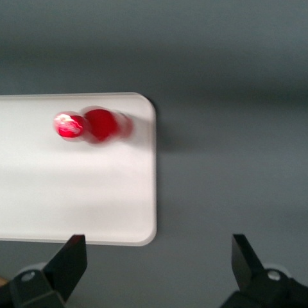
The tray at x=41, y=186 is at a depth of 46.9 cm.
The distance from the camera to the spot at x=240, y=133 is 41.1 cm.
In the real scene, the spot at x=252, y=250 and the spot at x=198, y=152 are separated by 31.7 cm, point to point.
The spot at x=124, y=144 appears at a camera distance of 44.0 cm.
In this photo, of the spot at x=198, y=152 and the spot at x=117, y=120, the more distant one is the spot at x=198, y=152.
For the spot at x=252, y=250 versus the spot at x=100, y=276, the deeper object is the spot at x=100, y=276.
